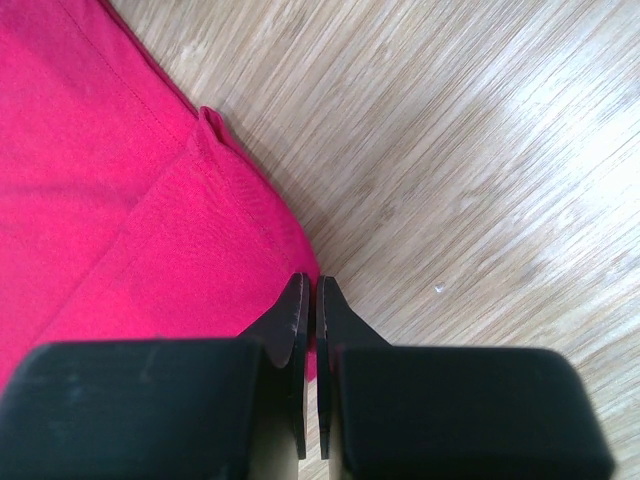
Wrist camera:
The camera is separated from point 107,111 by 17.9 cm.
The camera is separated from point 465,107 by 13.2 cm.
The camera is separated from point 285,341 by 8.3 cm.
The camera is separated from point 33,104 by 19.3 cm.
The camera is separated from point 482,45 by 12.6 cm.
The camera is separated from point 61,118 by 18.9 cm.
